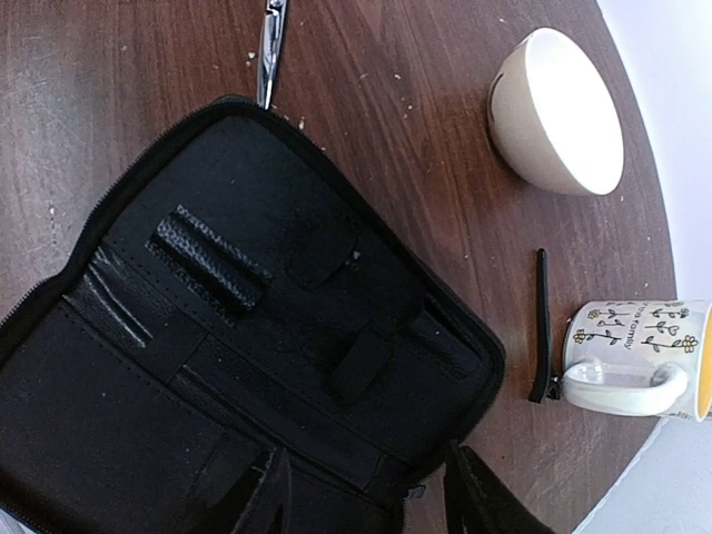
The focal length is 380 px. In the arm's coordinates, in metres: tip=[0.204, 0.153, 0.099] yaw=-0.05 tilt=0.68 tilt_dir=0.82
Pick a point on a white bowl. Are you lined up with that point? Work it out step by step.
White bowl: at (554, 125)
Going straight down, the gripper lands at: (285, 397)
Offset right in the image ≈ 0.134 m
Offset up in the image ≈ 0.138 m
Image right, in the arm's axes = (cos(yaw), sin(yaw)) = (cos(-0.05), sin(-0.05)) = (0.999, -0.050)
Image up, in the arm's axes = (-sin(yaw), cos(yaw)) = (0.050, 0.999)
Move = offset right · image right + offset up · image up = 0.134 · (0.999, -0.050) + 0.138 · (0.050, 0.999) = (0.141, 0.131) m
Goal = tip + move = (0.204, 0.153) + (0.141, 0.131) = (0.345, 0.284) m
Distance to move = √(0.141² + 0.131²) = 0.192 m
Lined up (within 0.02 m)? 0.192 ≥ 0.02, so no
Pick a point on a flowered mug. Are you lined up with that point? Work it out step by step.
Flowered mug: at (636, 356)
Going straight down, the gripper lands at: (285, 397)
Offset right in the image ≈ 0.218 m
Offset up in the image ≈ -0.003 m
Image right, in the arm's axes = (cos(yaw), sin(yaw)) = (cos(-0.05), sin(-0.05)) = (0.999, -0.050)
Image up, in the arm's axes = (-sin(yaw), cos(yaw)) = (0.050, 0.999)
Move = offset right · image right + offset up · image up = 0.218 · (0.999, -0.050) + (-0.003) · (0.050, 0.999) = (0.218, -0.014) m
Goal = tip + move = (0.204, 0.153) + (0.218, -0.014) = (0.422, 0.139) m
Distance to move = √(0.218² + (-0.014)²) = 0.218 m
Lined up (within 0.02 m)? 0.218 ≥ 0.02, so no
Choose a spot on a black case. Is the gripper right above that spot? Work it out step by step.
Black case: at (236, 325)
Going straight down, the gripper lands at: (285, 397)
Offset right in the image ≈ -0.022 m
Offset up in the image ≈ 0.035 m
Image right, in the arm's axes = (cos(yaw), sin(yaw)) = (cos(-0.05), sin(-0.05)) = (0.999, -0.050)
Image up, in the arm's axes = (-sin(yaw), cos(yaw)) = (0.050, 0.999)
Move = offset right · image right + offset up · image up = -0.022 · (0.999, -0.050) + 0.035 · (0.050, 0.999) = (-0.020, 0.036) m
Goal = tip + move = (0.204, 0.153) + (-0.020, 0.036) = (0.184, 0.189) m
Distance to move = √((-0.020)² + 0.036²) = 0.041 m
Lined up (within 0.02 m)? 0.041 ≥ 0.02, so no
